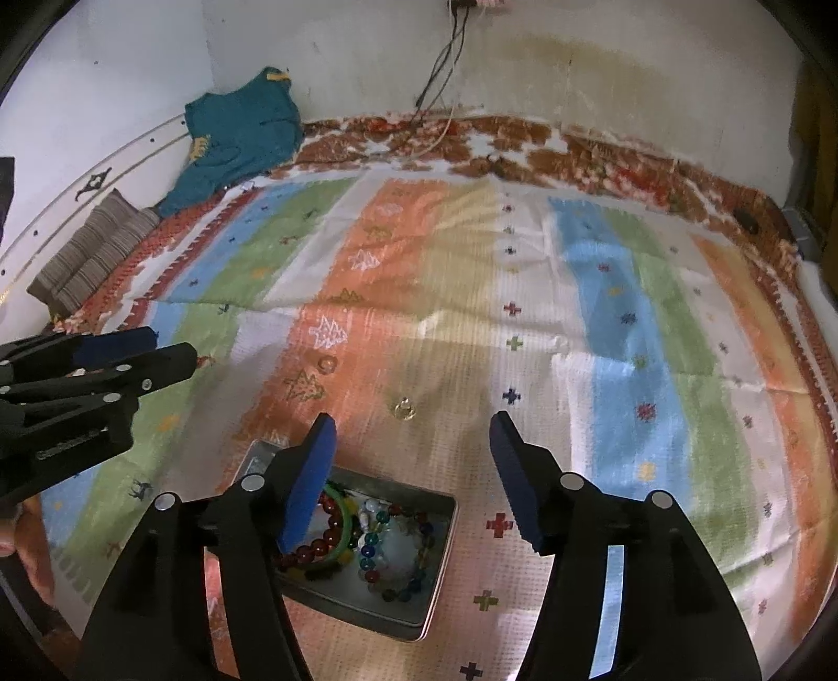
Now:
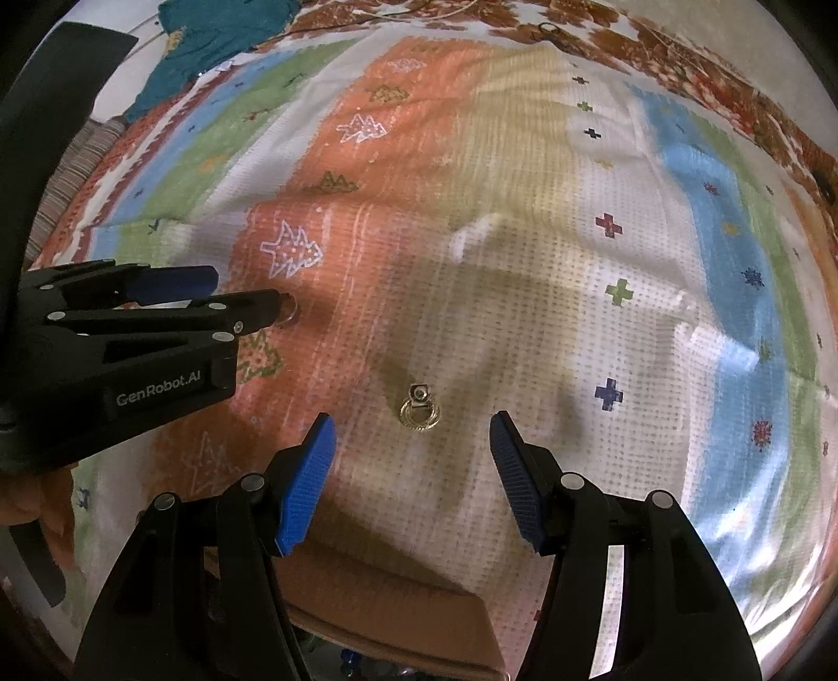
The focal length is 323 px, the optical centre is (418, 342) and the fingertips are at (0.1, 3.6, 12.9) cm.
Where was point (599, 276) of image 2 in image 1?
[501, 337]
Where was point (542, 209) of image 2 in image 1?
[471, 305]
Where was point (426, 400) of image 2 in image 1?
[408, 405]
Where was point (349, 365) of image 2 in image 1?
[365, 391]
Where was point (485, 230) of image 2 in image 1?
[437, 319]
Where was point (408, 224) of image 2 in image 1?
[395, 319]
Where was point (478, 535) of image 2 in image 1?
[441, 476]
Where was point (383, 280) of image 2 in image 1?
[382, 349]
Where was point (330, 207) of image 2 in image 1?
[351, 309]
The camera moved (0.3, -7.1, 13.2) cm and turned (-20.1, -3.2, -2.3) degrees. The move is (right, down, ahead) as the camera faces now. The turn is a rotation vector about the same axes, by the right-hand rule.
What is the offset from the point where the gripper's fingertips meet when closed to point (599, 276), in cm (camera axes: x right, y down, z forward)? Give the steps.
Match in image 1: (501, 337)
Lens distortion: too large to triangulate
Depth ≈ 15.1 cm
Right of the camera ≈ 9.7 cm
Down from the camera ≈ -3.5 cm
Offset = (right, down, depth) - fingertips = (9.7, -3.5, 15.1) - (0.1, 3.6, 12.9) = (9.6, -7.1, 2.2) cm
Would the fingertips close on that exact spot? no
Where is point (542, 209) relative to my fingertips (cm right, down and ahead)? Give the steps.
Match in image 1: (471, 305)
Lens distortion: too large to triangulate
Depth ≈ 17.6 cm
Right of the camera ≈ 7.6 cm
Down from the camera ≈ -8.2 cm
Offset = (right, down, depth) - fingertips = (7.6, -8.2, 17.6) - (0.1, 3.6, 12.9) = (7.5, -11.8, 4.7) cm
Would the fingertips close on that exact spot? no
